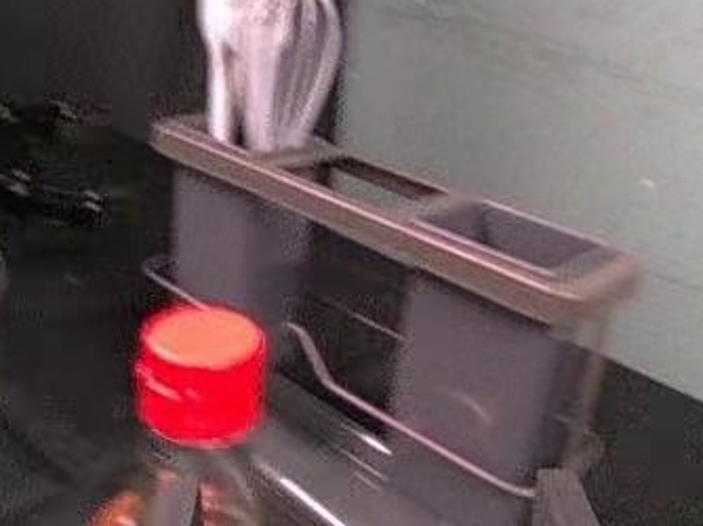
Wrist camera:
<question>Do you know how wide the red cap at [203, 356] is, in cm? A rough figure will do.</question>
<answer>I'd say 3 centimetres.</answer>
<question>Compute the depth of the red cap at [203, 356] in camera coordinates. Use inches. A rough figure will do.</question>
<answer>Estimated at 8 inches.</answer>
